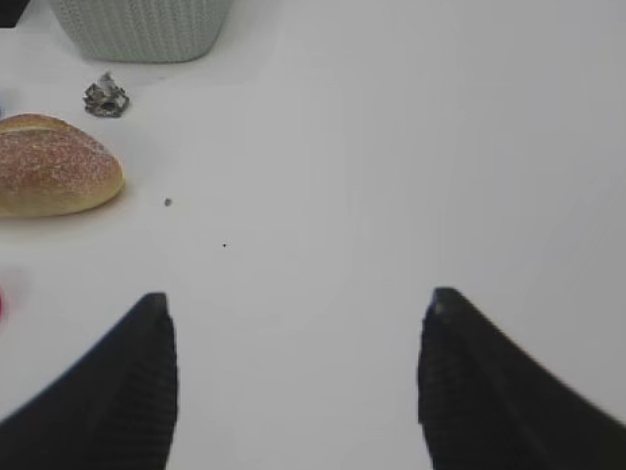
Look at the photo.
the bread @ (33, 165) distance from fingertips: 13.6 in
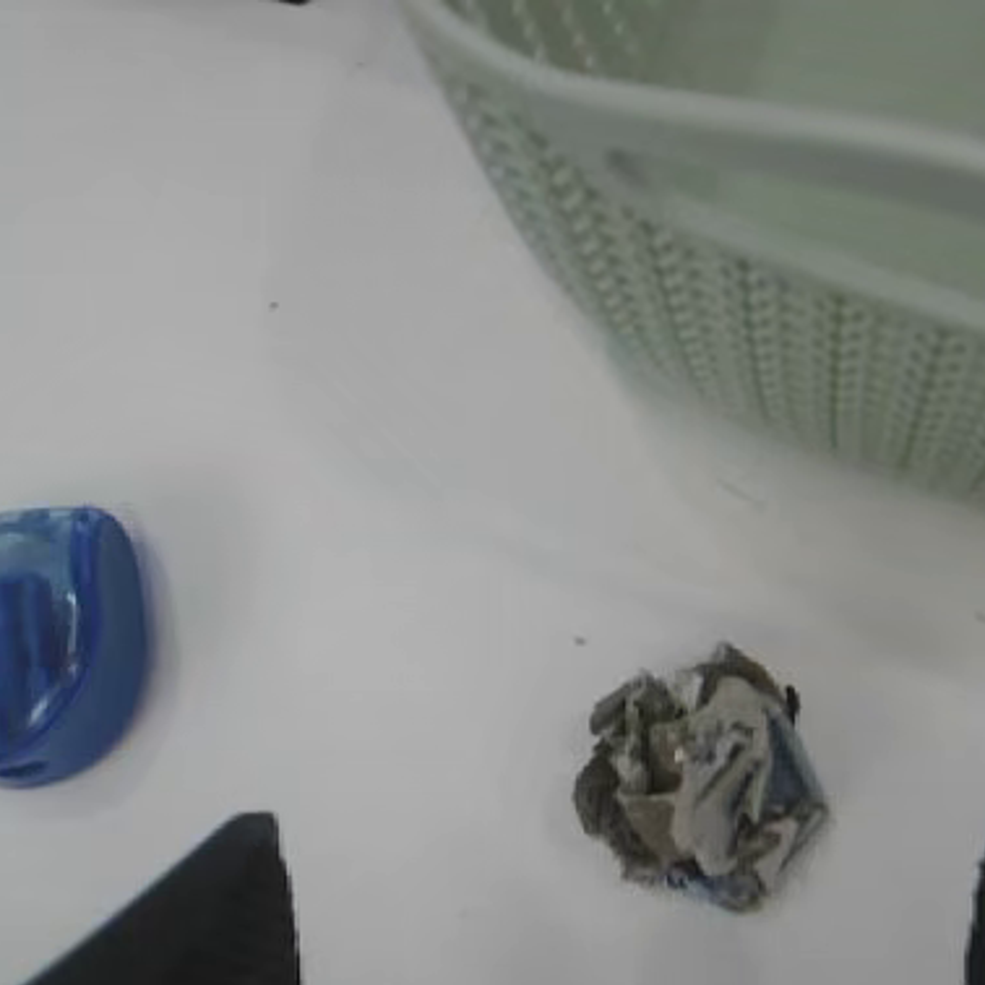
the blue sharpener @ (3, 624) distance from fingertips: 4.5 in
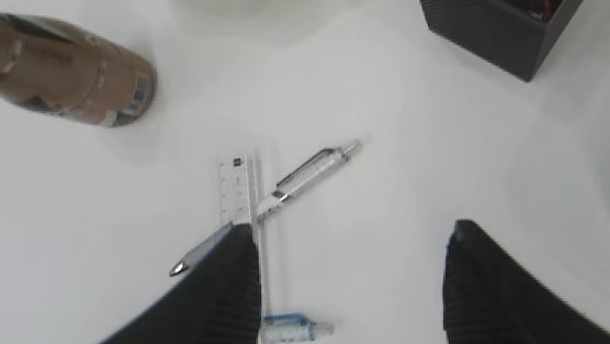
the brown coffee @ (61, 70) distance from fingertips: 9.7 in
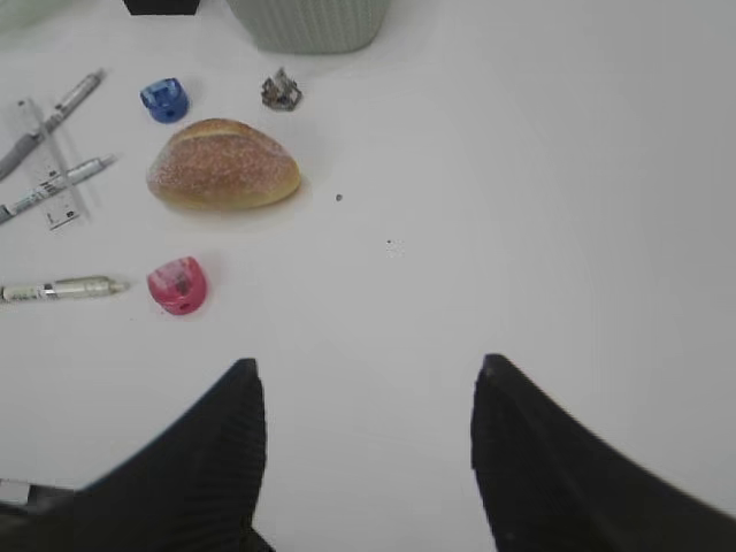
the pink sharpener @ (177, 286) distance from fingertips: 12.5 in
